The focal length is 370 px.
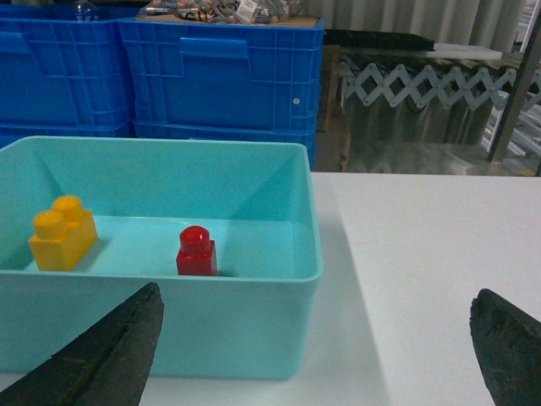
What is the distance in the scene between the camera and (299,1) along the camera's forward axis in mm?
816

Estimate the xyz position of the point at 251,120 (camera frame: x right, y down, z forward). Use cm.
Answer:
(-3.2, -13.5, 62.3)

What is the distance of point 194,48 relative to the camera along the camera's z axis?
1.850 ft

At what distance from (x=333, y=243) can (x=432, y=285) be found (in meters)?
0.113

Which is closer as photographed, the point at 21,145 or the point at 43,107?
the point at 21,145

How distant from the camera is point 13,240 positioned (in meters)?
0.374

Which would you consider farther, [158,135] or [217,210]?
[158,135]

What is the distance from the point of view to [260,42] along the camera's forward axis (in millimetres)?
561

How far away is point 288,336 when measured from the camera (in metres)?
0.229

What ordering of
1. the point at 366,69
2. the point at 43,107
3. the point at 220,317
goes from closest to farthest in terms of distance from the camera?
1. the point at 220,317
2. the point at 43,107
3. the point at 366,69

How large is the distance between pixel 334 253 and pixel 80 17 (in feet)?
2.567

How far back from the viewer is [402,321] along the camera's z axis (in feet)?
1.038

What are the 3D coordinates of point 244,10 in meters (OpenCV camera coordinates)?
(-0.051, -0.372, 0.732)

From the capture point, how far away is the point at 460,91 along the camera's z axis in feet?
4.684

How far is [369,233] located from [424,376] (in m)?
0.197

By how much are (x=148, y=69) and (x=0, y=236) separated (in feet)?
1.147

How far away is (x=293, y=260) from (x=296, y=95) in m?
0.316

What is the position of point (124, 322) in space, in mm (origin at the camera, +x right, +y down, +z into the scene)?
(-32, 26, 81)

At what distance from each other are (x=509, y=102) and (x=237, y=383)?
134.4cm

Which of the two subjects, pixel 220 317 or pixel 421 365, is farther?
pixel 421 365

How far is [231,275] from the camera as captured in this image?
35.7 cm

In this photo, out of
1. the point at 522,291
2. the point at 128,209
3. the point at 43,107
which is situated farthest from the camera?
the point at 43,107

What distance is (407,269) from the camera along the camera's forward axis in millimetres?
383
